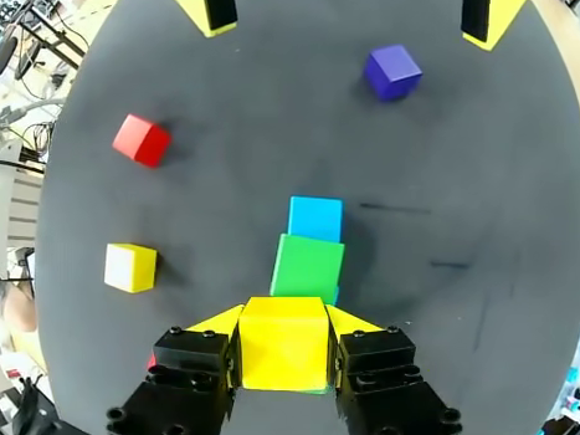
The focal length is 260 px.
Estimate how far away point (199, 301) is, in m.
0.177
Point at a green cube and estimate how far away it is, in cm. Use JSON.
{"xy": [308, 262], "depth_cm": 11.7}
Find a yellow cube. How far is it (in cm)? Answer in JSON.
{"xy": [129, 272], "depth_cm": 15.1}
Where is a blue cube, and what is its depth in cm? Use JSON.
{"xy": [314, 216], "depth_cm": 14.7}
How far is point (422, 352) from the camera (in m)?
0.162
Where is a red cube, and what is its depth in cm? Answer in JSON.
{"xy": [140, 141], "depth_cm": 16.0}
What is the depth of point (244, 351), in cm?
8.1
